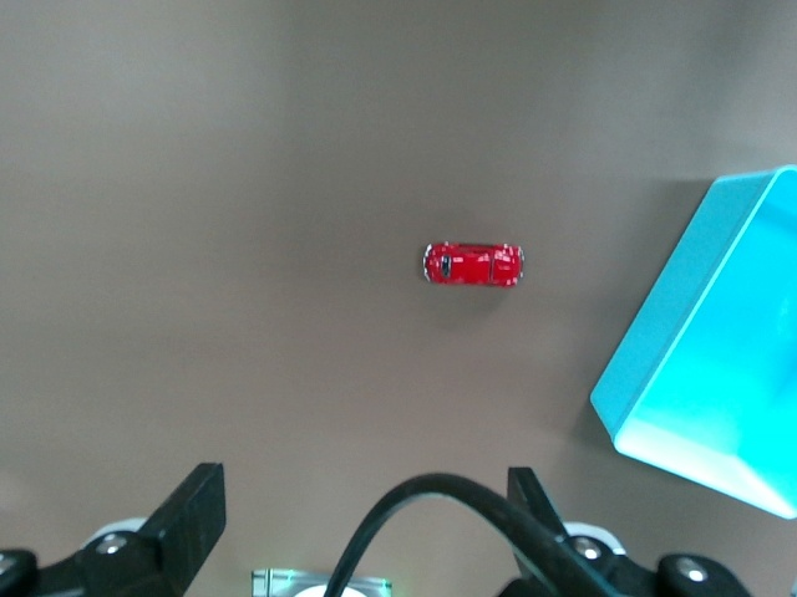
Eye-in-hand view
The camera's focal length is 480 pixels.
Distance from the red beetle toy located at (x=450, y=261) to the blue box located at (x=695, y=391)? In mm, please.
Around 320 mm, point to point.
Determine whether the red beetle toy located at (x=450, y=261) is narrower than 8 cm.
Yes
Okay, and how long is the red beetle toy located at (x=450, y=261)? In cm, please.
Roughly 9.8 cm.
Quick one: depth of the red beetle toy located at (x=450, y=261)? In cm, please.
About 47.3 cm.
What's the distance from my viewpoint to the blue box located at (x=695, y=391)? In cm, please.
I'd say 53.5 cm.
